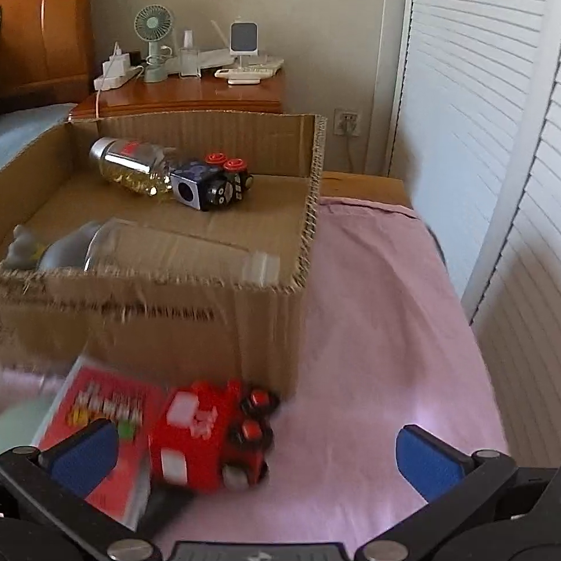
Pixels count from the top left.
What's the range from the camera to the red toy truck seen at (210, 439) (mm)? about 168 mm
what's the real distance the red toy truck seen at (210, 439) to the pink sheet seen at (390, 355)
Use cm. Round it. about 12 cm
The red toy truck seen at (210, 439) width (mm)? about 49 mm
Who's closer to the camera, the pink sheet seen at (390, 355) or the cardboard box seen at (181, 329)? the cardboard box
